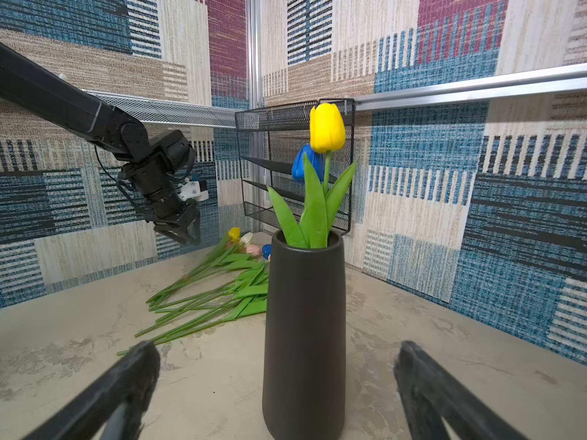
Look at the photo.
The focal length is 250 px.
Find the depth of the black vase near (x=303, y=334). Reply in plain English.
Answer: About 9.1 inches from the camera.
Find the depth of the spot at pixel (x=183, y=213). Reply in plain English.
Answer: About 19.1 inches from the camera.
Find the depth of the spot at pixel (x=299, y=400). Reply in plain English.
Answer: About 9.7 inches from the camera.
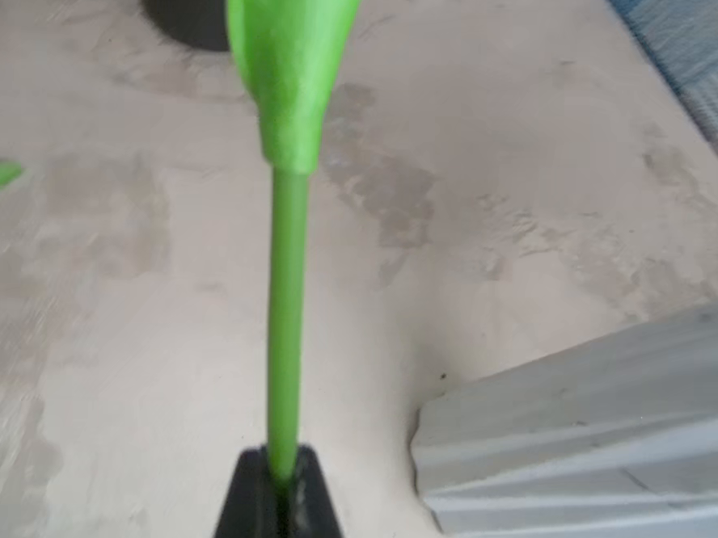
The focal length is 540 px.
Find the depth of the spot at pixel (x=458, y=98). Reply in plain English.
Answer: About 20.7 inches from the camera.
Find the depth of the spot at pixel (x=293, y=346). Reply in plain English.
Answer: About 3.2 inches from the camera.
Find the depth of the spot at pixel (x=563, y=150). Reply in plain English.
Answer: About 22.5 inches from the camera.
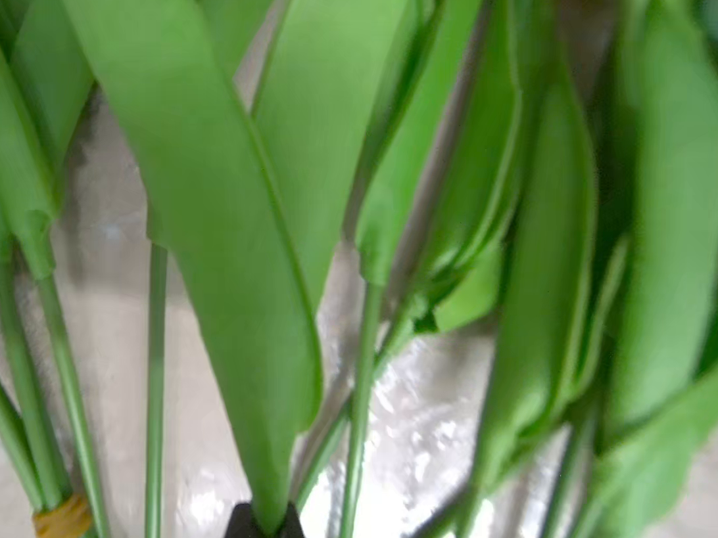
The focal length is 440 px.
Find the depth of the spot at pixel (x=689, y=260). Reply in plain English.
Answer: About 4.4 inches from the camera.
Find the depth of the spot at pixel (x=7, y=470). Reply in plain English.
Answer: About 5.0 inches from the camera.
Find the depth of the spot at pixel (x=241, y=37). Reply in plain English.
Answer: About 4.3 inches from the camera.
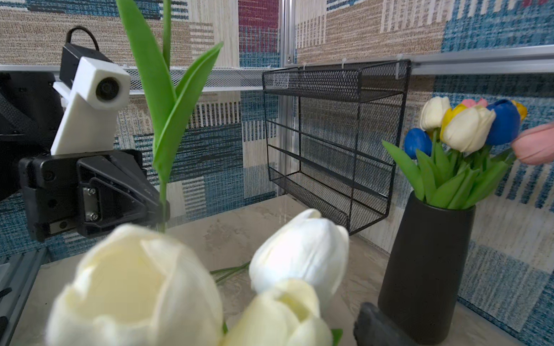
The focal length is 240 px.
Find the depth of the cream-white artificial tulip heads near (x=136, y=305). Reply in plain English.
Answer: About 1.6 inches from the camera.
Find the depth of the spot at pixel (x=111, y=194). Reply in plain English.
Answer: About 7.5 inches from the camera.
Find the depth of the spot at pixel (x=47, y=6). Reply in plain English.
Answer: About 17.8 inches from the camera.
